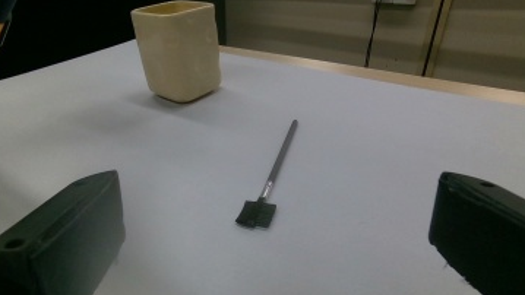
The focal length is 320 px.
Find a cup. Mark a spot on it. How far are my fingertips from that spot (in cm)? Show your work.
Where the fingertips would meet: pixel (271, 178), depth ≈ 11.2 cm
Cup: pixel (174, 27), depth ≈ 35.6 cm
Ahead = object depth − fingertip depth = 35.6 − 11.2 = 24.4 cm
Right of the fingertips ≈ -8.9 cm
Down from the fingertips ≈ -15.6 cm
Straight-line distance = √(ahead² + right² + down²) = √(24.4² + (-8.9)² + (-15.6)²) = 30.3 cm
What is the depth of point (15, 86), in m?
0.517
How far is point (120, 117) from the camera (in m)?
0.396
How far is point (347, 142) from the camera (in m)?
0.316
